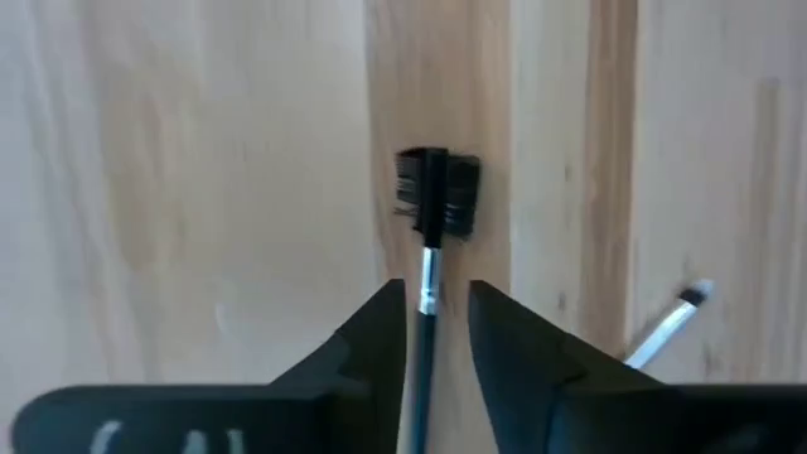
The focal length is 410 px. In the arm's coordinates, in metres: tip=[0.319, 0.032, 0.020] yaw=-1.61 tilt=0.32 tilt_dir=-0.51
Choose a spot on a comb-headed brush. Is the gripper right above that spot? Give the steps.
Comb-headed brush: at (430, 240)
Spot straight below the gripper: (431, 289)
Offset right in the picture ≈ -0.001 m
Offset up in the picture ≈ 0.016 m
Picture right, in the arm's axes = (cos(yaw), sin(yaw)) = (cos(-1.61), sin(-1.61)) = (-0.039, -0.999)
Picture up, in the arm's axes = (-sin(yaw), cos(yaw)) = (0.999, -0.039)
Move = offset right · picture right + offset up · picture up = -0.001 · (-0.039, -0.999) + 0.016 · (0.999, -0.039) = (0.016, 0.000) m
Target = tip + move = (0.319, 0.032) + (0.016, 0.000) = (0.335, 0.032) m
Length of the move = √(0.016² + 0.000²) = 0.016 m
Lined up (within 0.02 m)? 0.016 < 0.02, so yes
